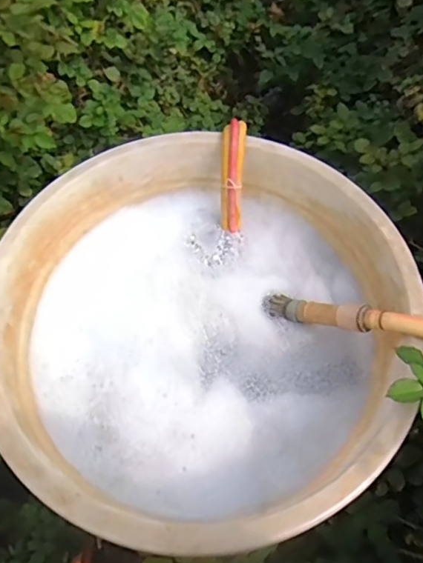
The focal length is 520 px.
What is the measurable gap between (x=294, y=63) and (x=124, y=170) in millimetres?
1040

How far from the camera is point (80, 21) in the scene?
1.34m

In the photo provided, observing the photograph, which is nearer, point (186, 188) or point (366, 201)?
point (366, 201)

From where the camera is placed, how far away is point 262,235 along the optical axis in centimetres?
113.3

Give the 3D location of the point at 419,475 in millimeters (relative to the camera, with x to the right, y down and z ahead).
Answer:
(403, 376, 1021)

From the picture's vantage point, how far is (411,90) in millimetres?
1394

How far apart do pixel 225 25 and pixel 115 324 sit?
4.755ft

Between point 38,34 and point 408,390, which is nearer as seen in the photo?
point 408,390

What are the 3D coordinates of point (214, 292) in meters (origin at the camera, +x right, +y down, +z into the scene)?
(0.006, 0.023, 1.067)

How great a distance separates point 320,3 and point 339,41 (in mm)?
171

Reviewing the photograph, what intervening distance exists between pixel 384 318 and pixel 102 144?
96.9 cm

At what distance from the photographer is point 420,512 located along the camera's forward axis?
1013mm

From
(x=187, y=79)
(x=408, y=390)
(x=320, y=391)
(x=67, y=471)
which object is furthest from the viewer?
(x=187, y=79)

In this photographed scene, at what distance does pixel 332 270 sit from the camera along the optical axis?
1106 millimetres

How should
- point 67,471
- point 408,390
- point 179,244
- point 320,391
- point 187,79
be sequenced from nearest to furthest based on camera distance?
point 408,390, point 67,471, point 320,391, point 179,244, point 187,79

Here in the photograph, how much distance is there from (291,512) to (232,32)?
1.82m

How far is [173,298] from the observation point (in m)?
1.05

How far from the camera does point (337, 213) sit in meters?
1.07

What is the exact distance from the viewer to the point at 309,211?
1.12 meters

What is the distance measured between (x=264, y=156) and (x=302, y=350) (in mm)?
419

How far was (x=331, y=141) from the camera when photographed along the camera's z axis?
57.17 inches

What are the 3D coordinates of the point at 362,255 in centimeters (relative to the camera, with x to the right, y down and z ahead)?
(30.2, -5.2, 103.0)
